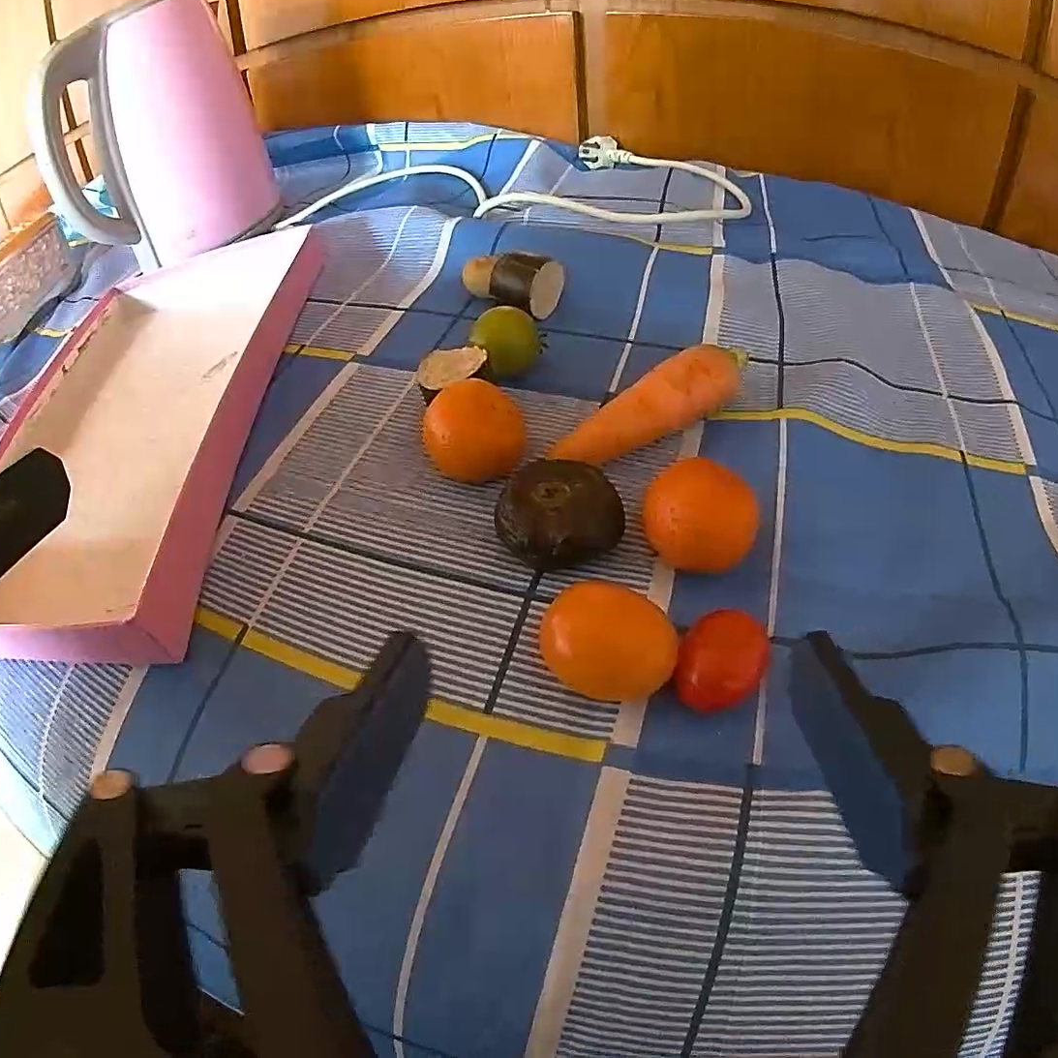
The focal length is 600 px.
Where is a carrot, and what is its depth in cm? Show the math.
Pixel: (655, 403)
Edges: (632, 385), (663, 437)
Apparent size = √((663 - 632)² + (437 - 385)²) = 61 px
Physical size ≈ 2.4 cm
Depth = focal length · physical size / apparent size = 600 · 2.4 / 61 = 23.6 cm
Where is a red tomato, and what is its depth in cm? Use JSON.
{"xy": [720, 659], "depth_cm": 15.7}
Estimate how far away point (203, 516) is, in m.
0.191
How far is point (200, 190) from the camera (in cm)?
33.6
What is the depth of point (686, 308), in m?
0.315
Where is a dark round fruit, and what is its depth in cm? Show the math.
Pixel: (559, 514)
Edges: (493, 522), (623, 503)
Apparent size = √((623 - 493)² + (522 - 503)²) = 131 px
Physical size ≈ 4.4 cm
Depth = focal length · physical size / apparent size = 600 · 4.4 / 131 = 20.2 cm
